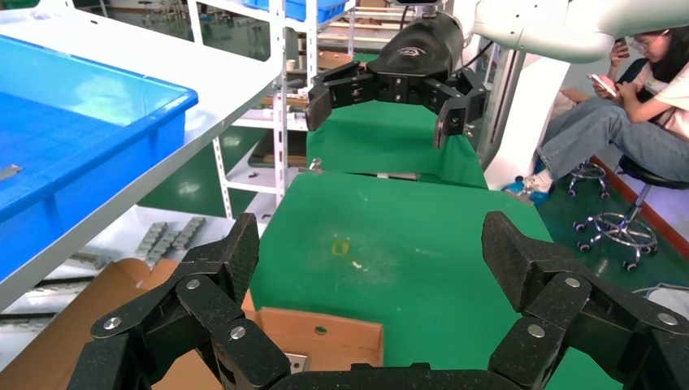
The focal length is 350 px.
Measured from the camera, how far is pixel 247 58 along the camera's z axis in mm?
677

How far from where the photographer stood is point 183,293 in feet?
0.34

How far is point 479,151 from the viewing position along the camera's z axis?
2.07m

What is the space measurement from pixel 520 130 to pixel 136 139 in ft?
6.22

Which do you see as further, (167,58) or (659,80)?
(659,80)

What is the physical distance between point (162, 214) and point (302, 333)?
605mm

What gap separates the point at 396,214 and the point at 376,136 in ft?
1.98

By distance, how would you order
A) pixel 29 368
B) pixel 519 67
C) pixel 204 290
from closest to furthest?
pixel 204 290 < pixel 29 368 < pixel 519 67

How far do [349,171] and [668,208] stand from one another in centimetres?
220.1

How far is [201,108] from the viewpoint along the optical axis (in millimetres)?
514

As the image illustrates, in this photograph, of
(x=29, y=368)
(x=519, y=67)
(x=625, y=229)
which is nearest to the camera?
(x=29, y=368)

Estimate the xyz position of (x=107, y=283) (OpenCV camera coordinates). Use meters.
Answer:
(-0.324, 0.115, 0.478)

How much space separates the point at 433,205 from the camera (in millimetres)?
834

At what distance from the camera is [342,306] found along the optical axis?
57.9cm

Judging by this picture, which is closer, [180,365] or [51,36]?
[180,365]

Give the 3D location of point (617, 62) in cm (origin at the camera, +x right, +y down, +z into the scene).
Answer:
(170.9, -86.0, 220.3)

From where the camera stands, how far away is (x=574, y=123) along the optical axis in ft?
6.28

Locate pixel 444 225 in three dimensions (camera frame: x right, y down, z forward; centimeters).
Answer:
(21.6, 5.7, 77.6)

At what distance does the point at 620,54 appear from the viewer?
85.57 inches

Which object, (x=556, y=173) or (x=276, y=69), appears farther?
(x=556, y=173)

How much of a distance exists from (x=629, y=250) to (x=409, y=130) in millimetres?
1729

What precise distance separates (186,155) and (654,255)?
2618 millimetres

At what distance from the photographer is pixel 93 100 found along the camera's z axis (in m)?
0.42
